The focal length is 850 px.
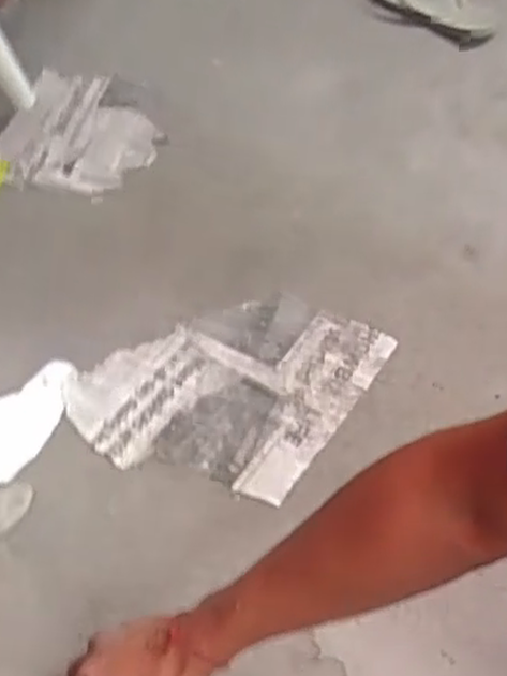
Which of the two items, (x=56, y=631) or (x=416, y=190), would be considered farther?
(x=416, y=190)

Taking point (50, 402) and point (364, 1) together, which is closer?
point (50, 402)

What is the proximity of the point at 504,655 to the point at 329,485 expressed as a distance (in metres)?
0.213

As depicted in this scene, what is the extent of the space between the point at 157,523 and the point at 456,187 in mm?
506

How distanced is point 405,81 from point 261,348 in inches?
16.75

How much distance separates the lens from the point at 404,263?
0.921 meters

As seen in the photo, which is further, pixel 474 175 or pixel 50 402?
pixel 474 175

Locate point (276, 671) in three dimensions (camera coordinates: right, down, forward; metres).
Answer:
(0.017, 0.266, 0.652)

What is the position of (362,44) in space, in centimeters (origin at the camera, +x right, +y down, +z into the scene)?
(15.1, -39.2, 118.7)

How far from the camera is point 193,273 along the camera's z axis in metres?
0.996

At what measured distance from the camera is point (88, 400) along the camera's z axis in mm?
860

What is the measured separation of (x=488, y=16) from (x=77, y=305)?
660 millimetres

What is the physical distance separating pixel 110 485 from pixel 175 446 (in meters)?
0.069

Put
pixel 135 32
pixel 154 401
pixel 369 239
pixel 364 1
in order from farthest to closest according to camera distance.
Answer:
1. pixel 135 32
2. pixel 364 1
3. pixel 369 239
4. pixel 154 401

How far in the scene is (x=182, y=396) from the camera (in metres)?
0.843

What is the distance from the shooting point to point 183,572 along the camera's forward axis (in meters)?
0.728

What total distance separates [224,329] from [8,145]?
1.643ft

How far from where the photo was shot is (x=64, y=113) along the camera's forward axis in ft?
3.792

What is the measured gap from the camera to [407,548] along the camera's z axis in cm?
44.0

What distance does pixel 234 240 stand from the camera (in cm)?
100.2

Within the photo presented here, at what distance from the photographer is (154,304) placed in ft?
3.232

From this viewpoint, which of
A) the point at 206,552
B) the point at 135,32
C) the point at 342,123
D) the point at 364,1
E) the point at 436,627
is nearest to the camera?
the point at 436,627

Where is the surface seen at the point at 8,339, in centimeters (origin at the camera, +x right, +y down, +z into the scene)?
(-26.3, 0.6, 96.1)
